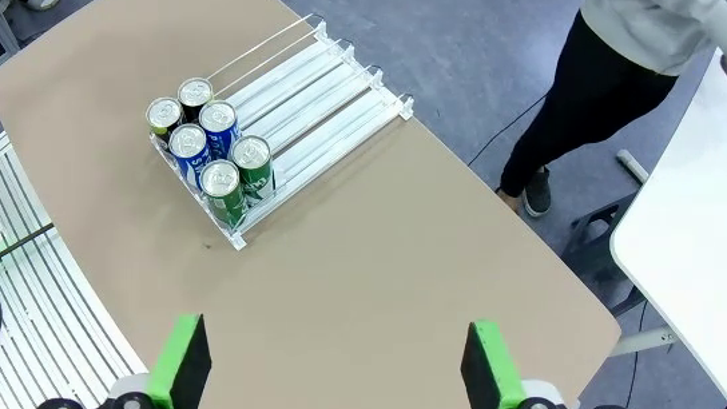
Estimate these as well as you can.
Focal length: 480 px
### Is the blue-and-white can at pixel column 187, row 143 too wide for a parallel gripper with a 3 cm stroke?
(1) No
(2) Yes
(2) Yes

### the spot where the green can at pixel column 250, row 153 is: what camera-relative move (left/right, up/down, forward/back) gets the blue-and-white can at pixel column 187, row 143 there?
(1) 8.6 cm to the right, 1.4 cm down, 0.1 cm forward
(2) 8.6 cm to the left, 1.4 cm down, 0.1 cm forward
(1) 8.6 cm to the right, 1.4 cm down, 0.1 cm forward

